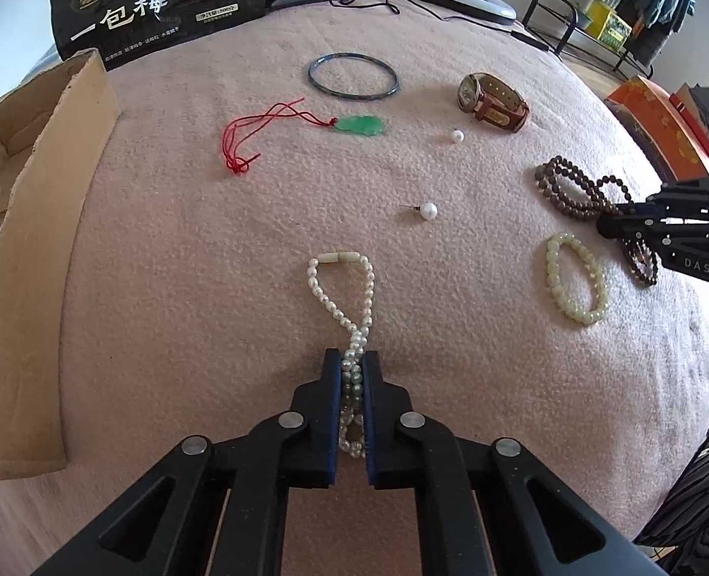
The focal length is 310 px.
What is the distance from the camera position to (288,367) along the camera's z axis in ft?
0.400

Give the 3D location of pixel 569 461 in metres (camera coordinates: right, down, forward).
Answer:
(0.117, 0.095, 0.119)

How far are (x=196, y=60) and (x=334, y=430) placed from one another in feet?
0.972

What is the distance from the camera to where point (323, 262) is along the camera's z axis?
13.8cm

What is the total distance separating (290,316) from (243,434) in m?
0.054

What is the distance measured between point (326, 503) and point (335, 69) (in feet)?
0.895

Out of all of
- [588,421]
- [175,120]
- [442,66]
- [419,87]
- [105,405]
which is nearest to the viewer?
[105,405]

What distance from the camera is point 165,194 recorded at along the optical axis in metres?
0.141

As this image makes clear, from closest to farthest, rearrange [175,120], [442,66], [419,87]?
[175,120], [419,87], [442,66]

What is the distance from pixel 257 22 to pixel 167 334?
0.323m

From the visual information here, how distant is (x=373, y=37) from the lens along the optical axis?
0.755 ft

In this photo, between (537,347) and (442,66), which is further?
(442,66)

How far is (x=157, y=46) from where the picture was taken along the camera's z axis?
198mm

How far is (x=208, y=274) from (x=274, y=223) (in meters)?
0.040

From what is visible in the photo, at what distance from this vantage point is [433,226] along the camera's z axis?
0.155 metres

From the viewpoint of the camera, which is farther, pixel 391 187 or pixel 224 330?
pixel 391 187

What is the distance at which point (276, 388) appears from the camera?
4.65 inches

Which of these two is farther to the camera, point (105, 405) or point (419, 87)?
point (419, 87)

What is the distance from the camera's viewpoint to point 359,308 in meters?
0.134

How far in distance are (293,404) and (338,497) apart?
0.173ft

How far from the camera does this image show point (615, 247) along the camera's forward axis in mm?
177

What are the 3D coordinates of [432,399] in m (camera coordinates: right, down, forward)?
(0.033, 0.048, 0.124)

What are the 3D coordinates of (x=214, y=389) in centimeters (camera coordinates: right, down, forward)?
(-5.7, 4.2, 11.4)
